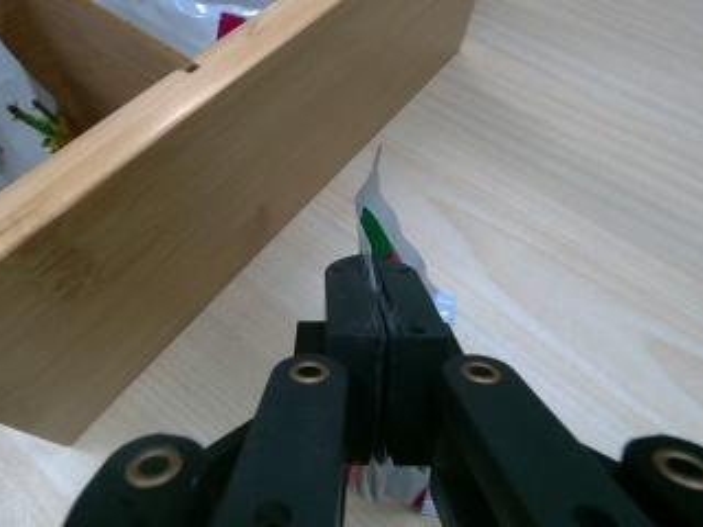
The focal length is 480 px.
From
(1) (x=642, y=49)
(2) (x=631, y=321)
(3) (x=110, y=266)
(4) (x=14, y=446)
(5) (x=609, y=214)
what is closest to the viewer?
(3) (x=110, y=266)

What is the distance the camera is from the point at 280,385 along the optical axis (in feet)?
0.222

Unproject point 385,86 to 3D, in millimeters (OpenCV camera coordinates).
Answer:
(13, -66, 180)

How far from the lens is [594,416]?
0.150 m

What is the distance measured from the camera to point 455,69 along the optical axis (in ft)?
0.744

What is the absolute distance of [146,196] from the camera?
10.0 cm

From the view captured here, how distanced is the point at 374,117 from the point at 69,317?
0.132 meters

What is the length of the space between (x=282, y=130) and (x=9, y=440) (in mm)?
117

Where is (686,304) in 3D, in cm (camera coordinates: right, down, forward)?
(11.7, 1.4, 17.4)

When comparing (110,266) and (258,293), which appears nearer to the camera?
(110,266)

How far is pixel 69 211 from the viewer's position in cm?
8.4

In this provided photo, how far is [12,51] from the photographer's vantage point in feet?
0.439

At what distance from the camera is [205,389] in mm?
142

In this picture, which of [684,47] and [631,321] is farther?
[684,47]

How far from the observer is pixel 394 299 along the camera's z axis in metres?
0.089

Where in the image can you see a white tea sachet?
(385,236)

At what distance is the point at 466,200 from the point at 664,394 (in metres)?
0.091

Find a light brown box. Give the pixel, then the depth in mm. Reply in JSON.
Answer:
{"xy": [132, 231], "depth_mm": 103}

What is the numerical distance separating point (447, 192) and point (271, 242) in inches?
2.82
